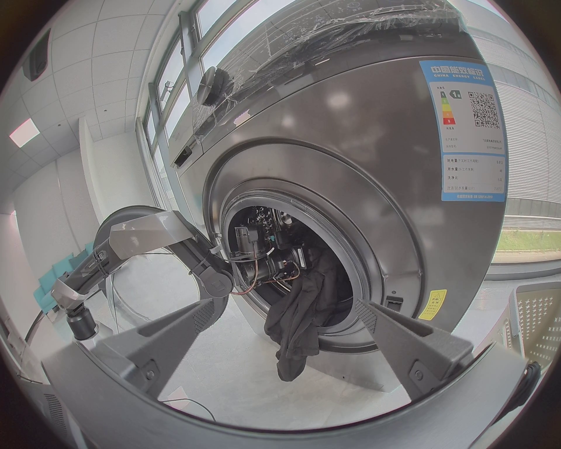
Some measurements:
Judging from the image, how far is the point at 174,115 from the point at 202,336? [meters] 2.468 m
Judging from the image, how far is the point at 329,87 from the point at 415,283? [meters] 0.206 m
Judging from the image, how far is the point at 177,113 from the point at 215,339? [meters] 2.404 m
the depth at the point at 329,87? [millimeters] That's 96 mm.
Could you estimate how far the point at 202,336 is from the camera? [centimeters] Its depth is about 63.4 cm.
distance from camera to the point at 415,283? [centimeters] 12.2 cm, roughly.
